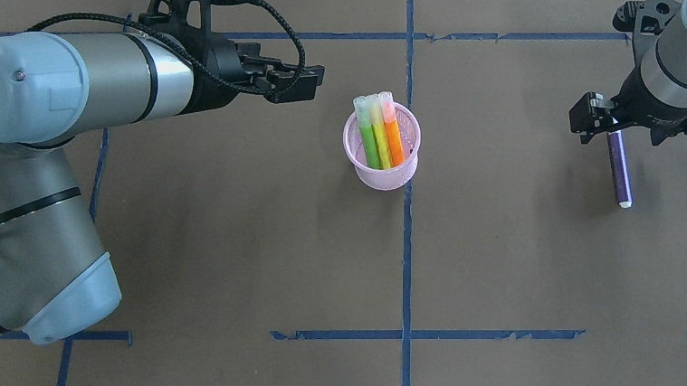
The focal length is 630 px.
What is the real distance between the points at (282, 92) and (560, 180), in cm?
39.7
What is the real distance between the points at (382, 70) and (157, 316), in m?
0.418
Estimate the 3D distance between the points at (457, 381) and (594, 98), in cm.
36.5
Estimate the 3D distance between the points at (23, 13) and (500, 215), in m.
0.729
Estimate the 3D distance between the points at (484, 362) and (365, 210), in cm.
23.3
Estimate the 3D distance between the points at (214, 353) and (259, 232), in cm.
14.8
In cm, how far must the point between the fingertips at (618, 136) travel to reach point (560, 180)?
9.2
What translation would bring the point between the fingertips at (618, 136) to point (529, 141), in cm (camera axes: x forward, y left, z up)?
4.4, 10.6, -0.8
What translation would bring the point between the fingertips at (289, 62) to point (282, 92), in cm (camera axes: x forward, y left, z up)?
-11.0, -1.7, -3.7
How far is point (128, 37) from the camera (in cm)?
50.8
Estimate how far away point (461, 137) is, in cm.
84.8
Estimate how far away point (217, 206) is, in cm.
81.0
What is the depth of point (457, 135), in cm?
85.0
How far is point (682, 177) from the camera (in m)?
0.827
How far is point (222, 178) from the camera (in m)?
0.823
